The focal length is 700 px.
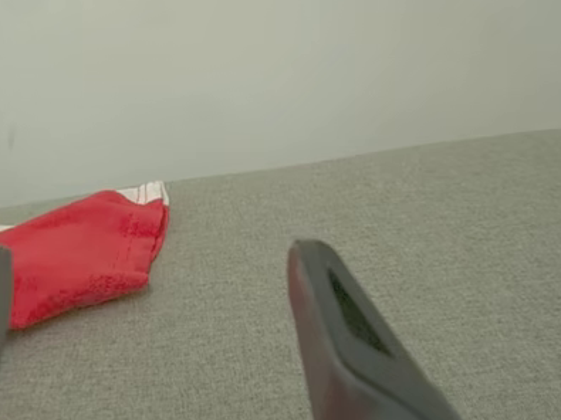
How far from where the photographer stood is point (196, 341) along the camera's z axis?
11.92 inches

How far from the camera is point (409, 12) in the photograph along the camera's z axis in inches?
23.93

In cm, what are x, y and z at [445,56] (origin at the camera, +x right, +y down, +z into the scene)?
(13.6, -13.0, 62.5)

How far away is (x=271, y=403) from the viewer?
26.9 centimetres

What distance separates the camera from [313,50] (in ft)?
1.998

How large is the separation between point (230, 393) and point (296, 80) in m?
0.391

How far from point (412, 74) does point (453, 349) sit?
1.243ft

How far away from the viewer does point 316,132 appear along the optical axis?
25.13 inches

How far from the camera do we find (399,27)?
0.612m

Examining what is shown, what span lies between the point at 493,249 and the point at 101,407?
208mm

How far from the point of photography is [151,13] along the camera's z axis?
58.0 centimetres

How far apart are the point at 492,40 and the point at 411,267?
34.1cm

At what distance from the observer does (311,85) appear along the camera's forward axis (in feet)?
2.037

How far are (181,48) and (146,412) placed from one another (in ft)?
1.293

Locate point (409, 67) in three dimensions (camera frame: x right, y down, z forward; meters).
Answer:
(0.107, -0.121, 0.625)

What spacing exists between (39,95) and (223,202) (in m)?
0.255

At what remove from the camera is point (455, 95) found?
0.641 meters

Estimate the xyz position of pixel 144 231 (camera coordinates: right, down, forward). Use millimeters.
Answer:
(-75, 12, 380)
